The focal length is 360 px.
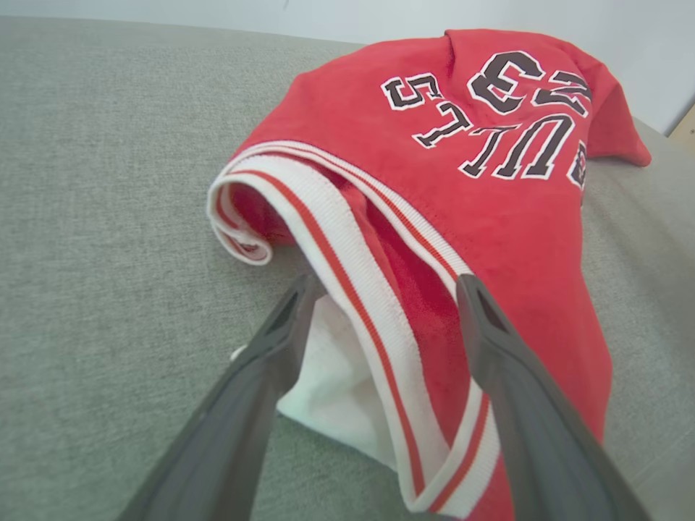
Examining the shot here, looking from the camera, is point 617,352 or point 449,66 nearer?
point 617,352

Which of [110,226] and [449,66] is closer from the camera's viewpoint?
[110,226]

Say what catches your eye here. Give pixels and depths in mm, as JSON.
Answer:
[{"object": "garment", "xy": [498, 187], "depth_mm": 166}]

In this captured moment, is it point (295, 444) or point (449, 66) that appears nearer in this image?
point (295, 444)

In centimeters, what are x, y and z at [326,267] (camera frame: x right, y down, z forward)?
(-0.6, 0.2, 10.9)

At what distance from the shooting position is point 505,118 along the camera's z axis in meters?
0.218

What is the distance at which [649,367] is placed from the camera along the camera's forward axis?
0.163 m

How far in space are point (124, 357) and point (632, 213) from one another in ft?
1.108

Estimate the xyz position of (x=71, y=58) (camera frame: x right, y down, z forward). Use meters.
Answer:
(-0.175, -0.128, 0.233)

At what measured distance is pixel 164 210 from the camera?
0.522ft

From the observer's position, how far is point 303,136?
158 millimetres

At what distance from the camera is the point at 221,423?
64mm

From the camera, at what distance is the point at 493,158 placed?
18.6 centimetres

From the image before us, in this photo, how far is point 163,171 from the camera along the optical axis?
0.174 m

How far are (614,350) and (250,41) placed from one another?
36.5 centimetres

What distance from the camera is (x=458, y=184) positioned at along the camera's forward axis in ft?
0.565

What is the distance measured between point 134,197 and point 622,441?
239mm

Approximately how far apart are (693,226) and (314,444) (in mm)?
364
